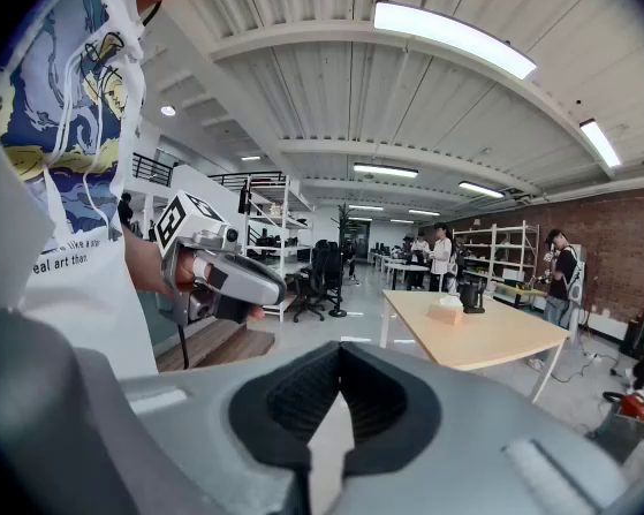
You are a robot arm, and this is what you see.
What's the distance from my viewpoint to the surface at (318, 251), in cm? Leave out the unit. 229.2
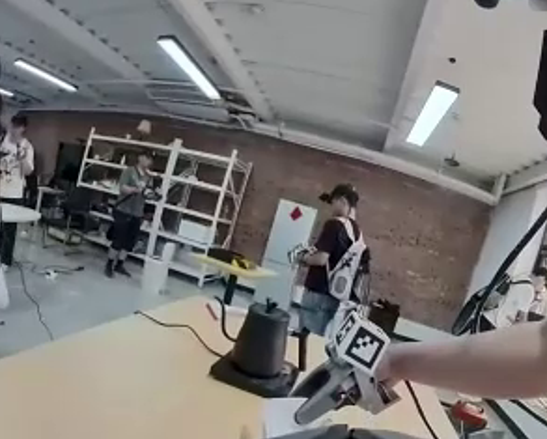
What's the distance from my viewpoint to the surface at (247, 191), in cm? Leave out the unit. 454.9
